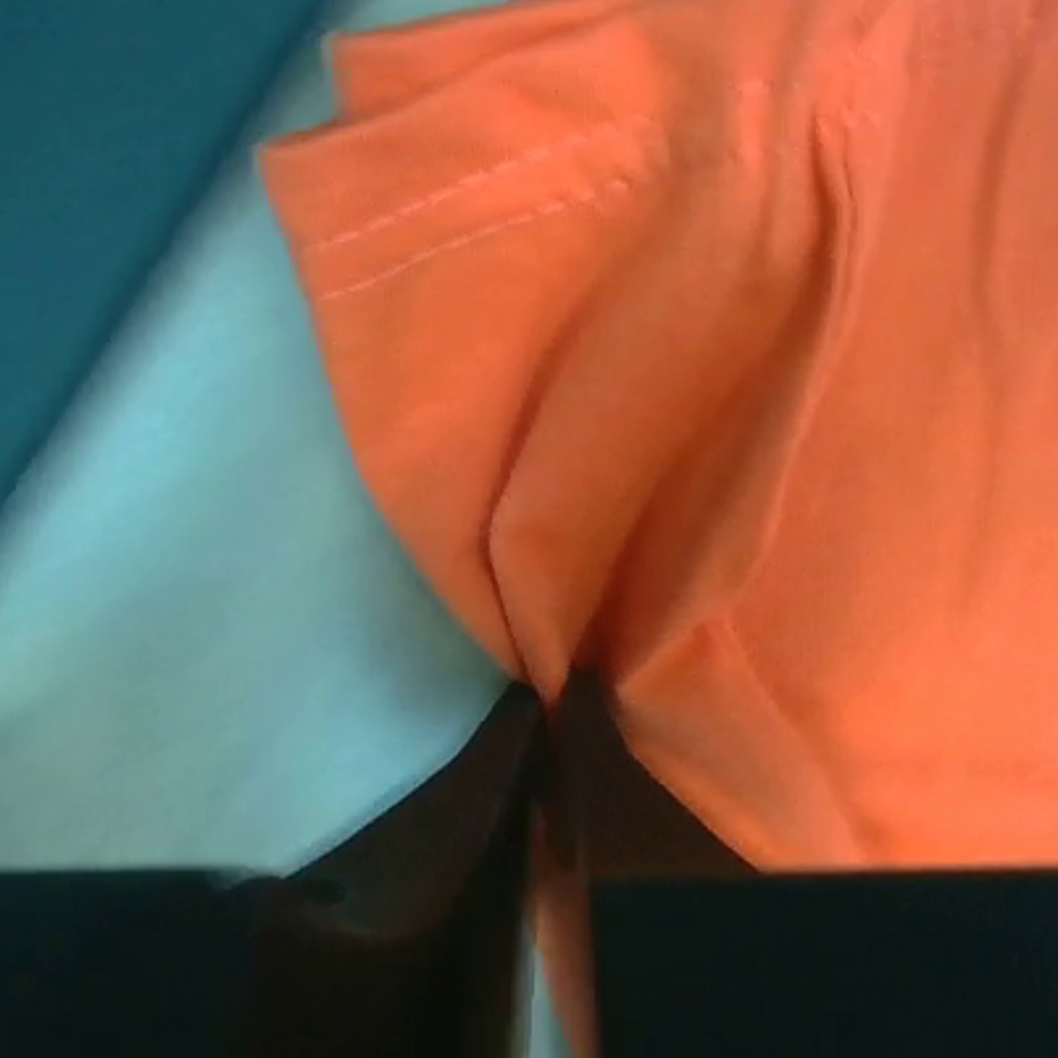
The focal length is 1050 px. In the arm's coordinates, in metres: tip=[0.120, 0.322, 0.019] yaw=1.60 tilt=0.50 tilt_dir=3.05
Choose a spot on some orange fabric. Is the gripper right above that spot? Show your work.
Orange fabric: at (867, 335)
Spot straight below the gripper: (553, 694)
Offset right in the picture ~ 0.041 m
Offset up in the picture ~ 0.051 m
Picture right, in the arm's axes = (cos(yaw), sin(yaw)) = (cos(1.60), sin(1.60)) = (-0.029, 1.000)
Picture up, in the arm's axes = (-sin(yaw), cos(yaw)) = (-1.000, -0.029)
Move = offset right * picture right + offset up * picture up = 0.041 * (-0.029, 1.000) + 0.051 * (-1.000, -0.029) = (-0.052, 0.040) m
New position = tip + move = (0.120, 0.322) + (-0.052, 0.040) = (0.068, 0.362) m
Distance to move = sqrt((-0.052)**2 + 0.040**2) = 0.066 m
Lined up (within 0.02 m)? 0.066 >= 0.02, so no
